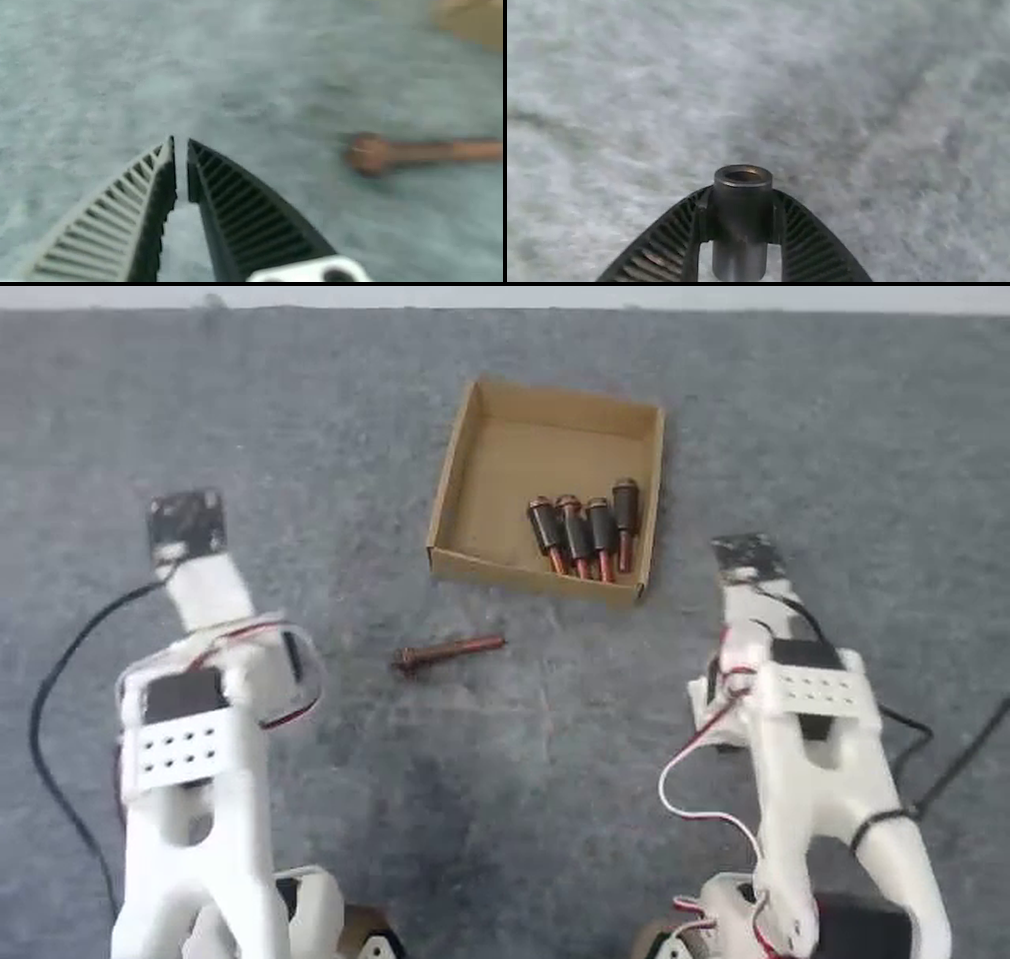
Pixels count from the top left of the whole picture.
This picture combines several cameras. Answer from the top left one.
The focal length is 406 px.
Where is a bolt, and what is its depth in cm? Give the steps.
Location: (425, 153)
Edges: (345, 153), (502, 159)
Span in pixels = √((502 - 345)² + (159 - 153)²) = 157 px
Actual span ≈ 6.9 cm
Depth = focal length · actual span / span in pixels = 406 · 6.9 / 157 = 17.8 cm
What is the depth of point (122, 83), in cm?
17.9
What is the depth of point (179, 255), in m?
0.174
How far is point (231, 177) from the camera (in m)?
0.105
